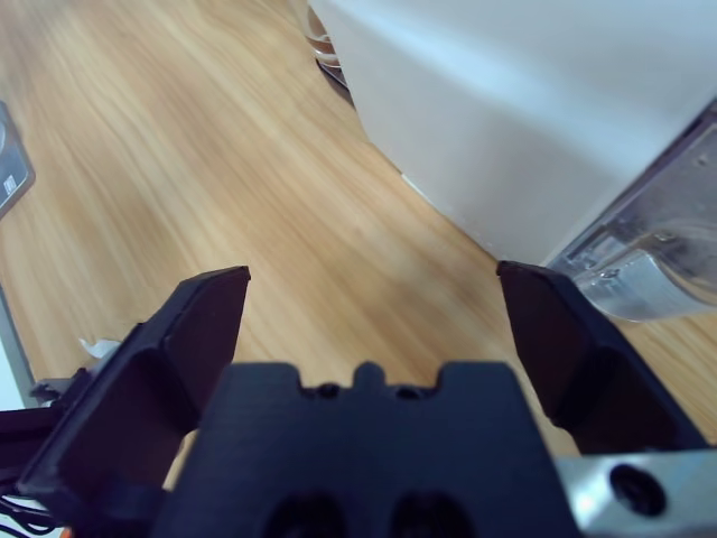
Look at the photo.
Q: Taking 490 millimeters as the threshold, is point 314,290 beyond it from the camera? Answer yes or no.
A: No
Q: Taking 100 millimeters as the threshold, is point 369,201 beyond it from the camera? Answer yes or no.
A: Yes
Q: Taking 60 millimeters as the threshold, is point 634,95 beyond it from the camera? Answer yes or no.
A: Yes
Q: Taking 40 millimeters as the threshold, is point 561,381 beyond it from the camera? Answer yes or no.
A: Yes
Q: Taking 200 millimeters as the threshold, is point 223,165 beyond it from the camera? Answer yes or no.
A: Yes
Q: Taking 500 millimeters as the threshold, is point 198,33 beyond it from the camera? Answer yes or no.
A: No
Q: how far away is point 261,49 from the camera in this shot
Report lengths in mm. Tell me briefly.
A: 327 millimeters.
